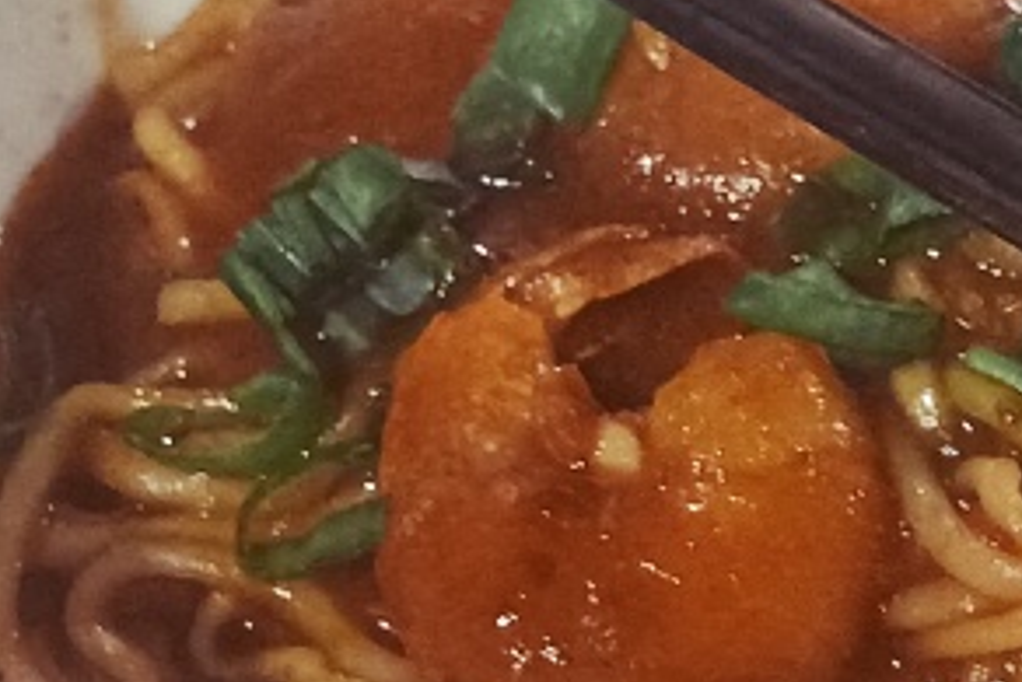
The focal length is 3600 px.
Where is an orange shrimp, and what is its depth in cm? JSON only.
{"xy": [631, 515], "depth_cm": 24.6}
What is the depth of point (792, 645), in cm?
24.6
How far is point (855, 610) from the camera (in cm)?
25.1
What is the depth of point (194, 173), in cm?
28.5
